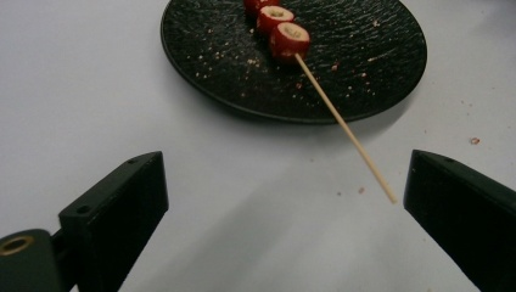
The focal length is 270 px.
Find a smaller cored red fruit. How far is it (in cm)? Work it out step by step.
Pixel: (289, 39)
Opposite edges: (269, 42), (309, 42)
Apparent size = 309 - 269 = 40 px
Actual size: about 2.9 cm
Depth = focal length * actual size / apparent size = 270 * 2.9 / 40 = 19.6 cm
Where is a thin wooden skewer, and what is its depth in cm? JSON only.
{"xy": [338, 118], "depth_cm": 15.9}
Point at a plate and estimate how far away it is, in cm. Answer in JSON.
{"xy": [366, 57], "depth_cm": 20.8}
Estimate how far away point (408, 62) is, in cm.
19.6
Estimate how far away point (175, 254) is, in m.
0.137
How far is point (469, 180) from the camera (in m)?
0.071
